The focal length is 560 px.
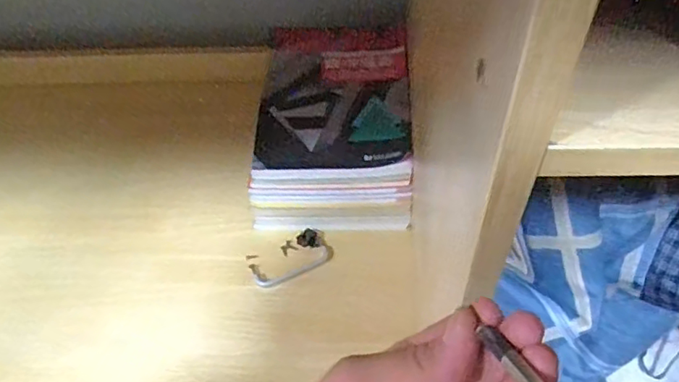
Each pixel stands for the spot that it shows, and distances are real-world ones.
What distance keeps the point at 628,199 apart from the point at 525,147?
0.654 meters

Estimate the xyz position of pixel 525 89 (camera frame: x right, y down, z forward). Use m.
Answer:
(0.057, -0.031, 0.171)

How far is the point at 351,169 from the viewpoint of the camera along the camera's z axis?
0.725 m

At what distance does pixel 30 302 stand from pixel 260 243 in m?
0.342

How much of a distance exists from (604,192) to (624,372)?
13.31 inches

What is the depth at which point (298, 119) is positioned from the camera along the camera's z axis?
29.86 inches

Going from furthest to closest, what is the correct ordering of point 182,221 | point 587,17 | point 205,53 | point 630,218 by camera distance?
point 205,53 → point 182,221 → point 630,218 → point 587,17

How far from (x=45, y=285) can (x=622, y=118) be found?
829 mm

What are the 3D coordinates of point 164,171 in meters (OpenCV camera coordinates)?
(-0.287, -0.033, 0.924)

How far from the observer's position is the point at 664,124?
0.197 m

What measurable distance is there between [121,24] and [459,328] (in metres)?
0.943

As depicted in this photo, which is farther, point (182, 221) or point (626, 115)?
point (182, 221)

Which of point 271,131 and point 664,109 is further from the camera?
point 271,131

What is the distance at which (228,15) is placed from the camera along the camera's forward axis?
0.961m

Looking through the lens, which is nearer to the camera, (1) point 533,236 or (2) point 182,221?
(1) point 533,236

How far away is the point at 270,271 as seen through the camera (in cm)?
76.2

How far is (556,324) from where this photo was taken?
0.752m

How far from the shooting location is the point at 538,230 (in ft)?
2.545

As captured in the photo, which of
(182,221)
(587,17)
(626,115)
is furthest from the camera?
(182,221)

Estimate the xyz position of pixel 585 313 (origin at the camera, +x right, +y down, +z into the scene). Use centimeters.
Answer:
(32.7, 16.3, 74.7)

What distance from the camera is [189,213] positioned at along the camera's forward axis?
0.882 metres

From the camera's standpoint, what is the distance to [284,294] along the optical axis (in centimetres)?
74.1

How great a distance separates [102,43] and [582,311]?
2.906 ft
